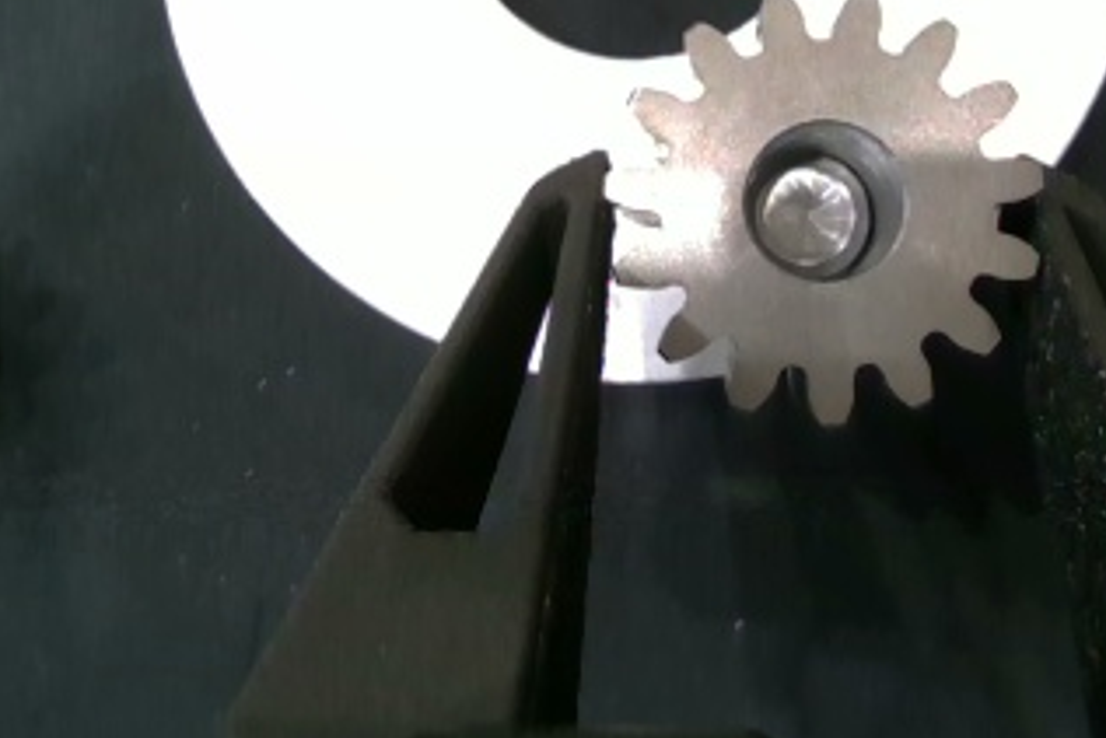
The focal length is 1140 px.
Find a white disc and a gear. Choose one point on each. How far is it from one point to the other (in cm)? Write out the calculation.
White disc: at (397, 103), depth ≈ 15.9 cm
Gear: at (824, 194), depth ≈ 12.1 cm
Difference in the image plane ≈ 5.8 cm
Depth difference = 15.9 - 12.1 = 3.8 cm
Straight-line distance = √(difference in the image plane² + depth difference²) = √(5.8² + 3.8²) = 6.9 cm
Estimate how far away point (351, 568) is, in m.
0.073
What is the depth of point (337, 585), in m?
0.073
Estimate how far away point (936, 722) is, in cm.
15.5
